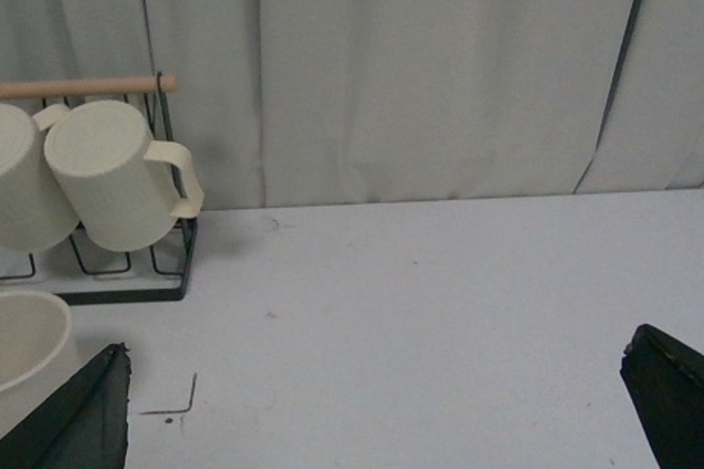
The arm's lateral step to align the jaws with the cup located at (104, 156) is 15cm left.
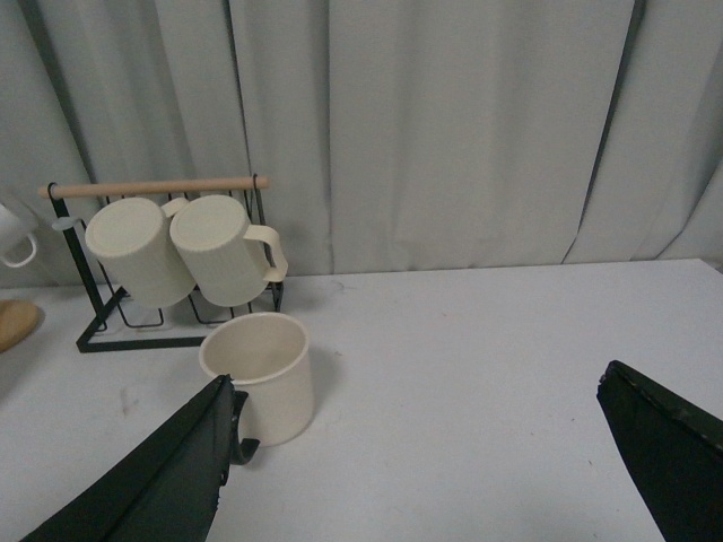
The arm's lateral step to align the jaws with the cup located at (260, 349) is 11cm left.
